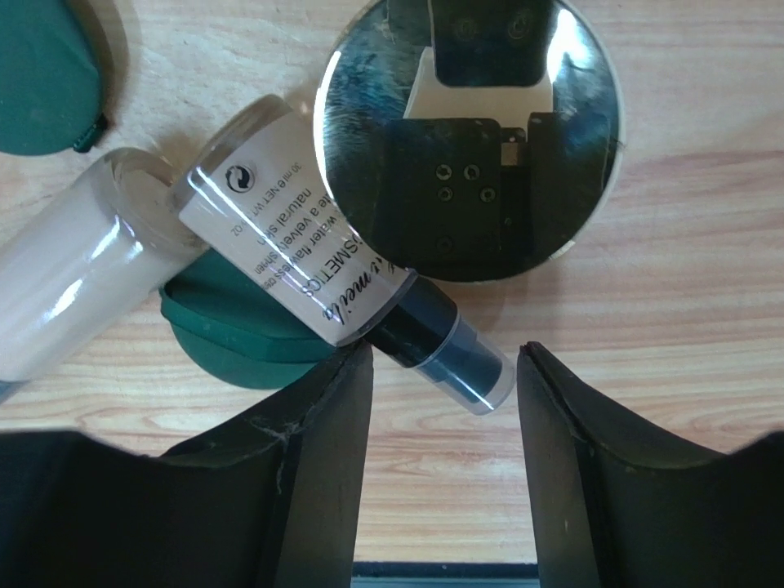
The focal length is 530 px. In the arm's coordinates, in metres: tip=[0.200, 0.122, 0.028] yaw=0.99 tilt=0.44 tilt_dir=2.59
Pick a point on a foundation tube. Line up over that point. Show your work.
Foundation tube: pixel (302, 251)
Spot straight below the gripper: (447, 352)
Gap right in the image: about -0.029 m
Gap up in the image: about 0.039 m
Image right, in the arm's axes = (cos(yaw), sin(yaw)) = (cos(0.99), sin(0.99)) = (0.549, 0.836)
Image up, in the arm's axes = (-sin(yaw), cos(yaw)) = (-0.836, 0.549)
Move = gap right * image right + gap up * image up = -0.029 * (0.549, 0.836) + 0.039 * (-0.836, 0.549) = (-0.049, -0.003) m
New position = tip + move = (0.200, 0.122) + (-0.049, -0.003) = (0.151, 0.119) m
Length of the move = sqrt((-0.049)^2 + (-0.003)^2) = 0.049 m
Already lined up (within 0.02 m)? 0.049 >= 0.02, so no
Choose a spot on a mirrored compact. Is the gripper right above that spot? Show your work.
Mirrored compact: pixel (468, 135)
Spot straight below the gripper: (447, 352)
Gap right in the image: about 0.006 m
Gap up in the image: about 0.064 m
Image right, in the arm's axes = (cos(yaw), sin(yaw)) = (cos(0.99), sin(0.99)) = (0.549, 0.836)
Image up, in the arm's axes = (-sin(yaw), cos(yaw)) = (-0.836, 0.549)
Move = gap right * image right + gap up * image up = 0.006 * (0.549, 0.836) + 0.064 * (-0.836, 0.549) = (-0.050, 0.040) m
New position = tip + move = (0.200, 0.122) + (-0.050, 0.040) = (0.150, 0.162) m
Length of the move = sqrt((-0.050)^2 + 0.040^2) = 0.064 m
Lined up (within 0.02 m)? 0.064 >= 0.02, so no
